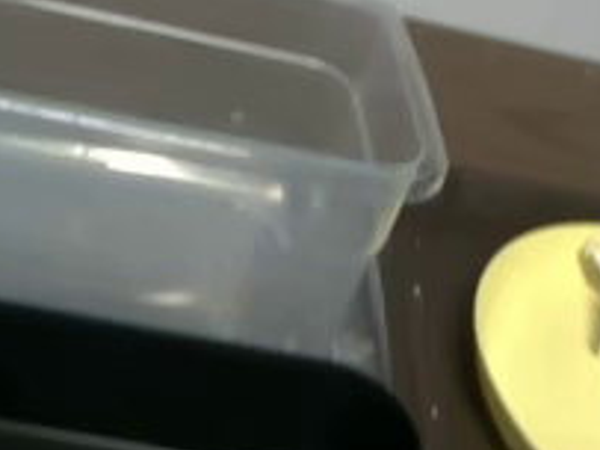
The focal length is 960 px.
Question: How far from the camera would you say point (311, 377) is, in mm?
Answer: Depth: 290 millimetres.

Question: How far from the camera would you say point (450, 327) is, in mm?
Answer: Depth: 379 millimetres.

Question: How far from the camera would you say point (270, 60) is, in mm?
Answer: Depth: 374 millimetres.

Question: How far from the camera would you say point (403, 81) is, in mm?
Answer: Depth: 310 millimetres.

